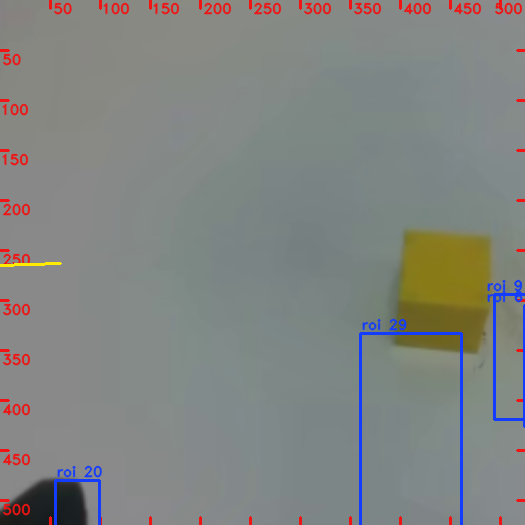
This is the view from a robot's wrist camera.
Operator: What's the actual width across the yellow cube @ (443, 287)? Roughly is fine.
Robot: 0.04 metres
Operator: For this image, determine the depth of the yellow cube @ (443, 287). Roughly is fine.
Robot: 0.38 metres
